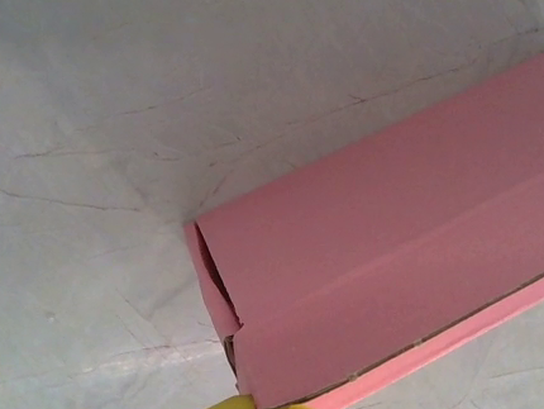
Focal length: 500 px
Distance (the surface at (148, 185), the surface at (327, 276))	0.113 metres.
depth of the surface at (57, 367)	0.222 metres.
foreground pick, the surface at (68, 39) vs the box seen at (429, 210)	The box seen at (429, 210).
